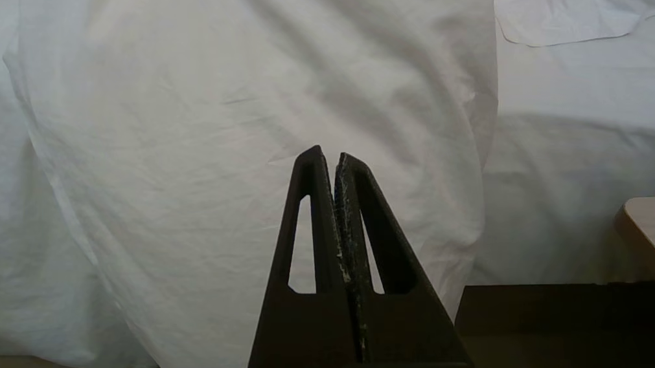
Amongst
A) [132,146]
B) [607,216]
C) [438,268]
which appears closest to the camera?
[132,146]

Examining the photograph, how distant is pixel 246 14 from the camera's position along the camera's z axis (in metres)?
0.278

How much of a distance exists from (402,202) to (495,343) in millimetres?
615

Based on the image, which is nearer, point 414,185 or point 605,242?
point 414,185

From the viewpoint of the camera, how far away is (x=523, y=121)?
14.12 inches

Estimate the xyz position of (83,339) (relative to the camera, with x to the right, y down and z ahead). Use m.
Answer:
(-0.222, 0.142, 0.367)

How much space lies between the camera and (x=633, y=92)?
0.370 m

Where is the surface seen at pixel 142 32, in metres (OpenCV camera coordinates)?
(-0.119, -0.097, 0.262)

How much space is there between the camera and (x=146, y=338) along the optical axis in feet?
0.939

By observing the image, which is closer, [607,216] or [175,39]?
[175,39]

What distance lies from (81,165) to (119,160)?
0.024m

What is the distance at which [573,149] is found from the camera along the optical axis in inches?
14.77

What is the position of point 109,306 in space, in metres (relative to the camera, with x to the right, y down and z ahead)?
(-0.187, 0.106, 0.348)

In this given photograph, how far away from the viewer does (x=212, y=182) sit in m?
0.262

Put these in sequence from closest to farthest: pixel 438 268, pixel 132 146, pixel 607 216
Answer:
pixel 132 146 < pixel 438 268 < pixel 607 216

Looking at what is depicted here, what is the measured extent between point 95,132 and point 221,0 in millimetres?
120

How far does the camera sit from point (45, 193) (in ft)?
1.030

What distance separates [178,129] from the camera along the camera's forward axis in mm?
260

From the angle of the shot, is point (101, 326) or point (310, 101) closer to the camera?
point (310, 101)

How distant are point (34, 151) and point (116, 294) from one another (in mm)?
127

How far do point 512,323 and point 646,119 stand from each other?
492mm

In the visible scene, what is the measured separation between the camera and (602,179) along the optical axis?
0.393 meters

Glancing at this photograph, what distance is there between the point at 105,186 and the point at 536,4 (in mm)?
421
